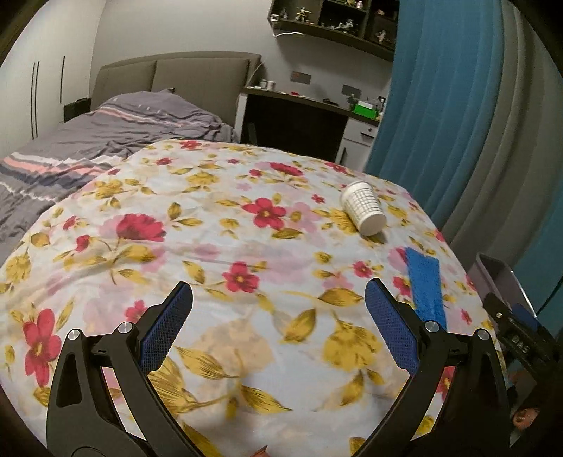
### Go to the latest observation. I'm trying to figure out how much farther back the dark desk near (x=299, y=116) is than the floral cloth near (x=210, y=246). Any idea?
The extra depth of the dark desk near (x=299, y=116) over the floral cloth near (x=210, y=246) is 115.5 cm.

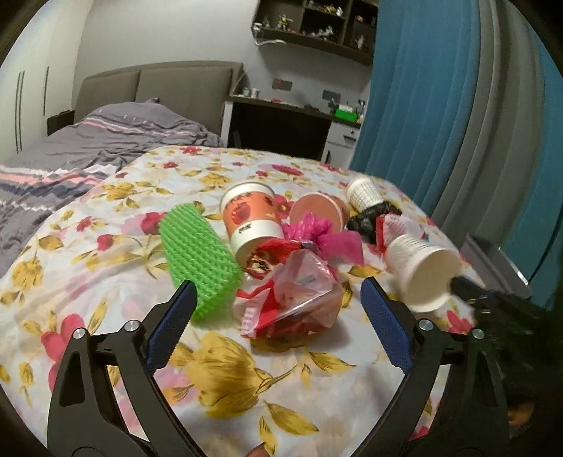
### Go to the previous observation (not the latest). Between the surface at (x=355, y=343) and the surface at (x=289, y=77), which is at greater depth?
Comparing how far the surface at (x=355, y=343) and the surface at (x=289, y=77) are from the camera, the farther is the surface at (x=289, y=77).

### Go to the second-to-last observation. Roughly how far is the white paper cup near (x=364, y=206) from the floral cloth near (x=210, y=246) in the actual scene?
The actual distance between the white paper cup near (x=364, y=206) and the floral cloth near (x=210, y=246) is close to 24.0 cm.

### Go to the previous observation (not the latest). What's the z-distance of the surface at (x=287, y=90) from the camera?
From where the picture was taken, the surface at (x=287, y=90) is about 162.8 cm away.

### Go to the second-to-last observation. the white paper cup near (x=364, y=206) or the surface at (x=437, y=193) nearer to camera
The white paper cup near (x=364, y=206) and the surface at (x=437, y=193) differ in depth, and the closer of them is the white paper cup near (x=364, y=206).

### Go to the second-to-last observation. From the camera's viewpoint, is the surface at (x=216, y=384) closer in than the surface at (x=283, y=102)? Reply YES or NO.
YES.

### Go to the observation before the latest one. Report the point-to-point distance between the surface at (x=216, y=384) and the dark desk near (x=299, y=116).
The segment joining the surface at (x=216, y=384) and the dark desk near (x=299, y=116) has a length of 157.9 cm.

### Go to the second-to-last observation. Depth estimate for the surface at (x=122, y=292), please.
From the lens, the surface at (x=122, y=292) is about 16.7 cm away.

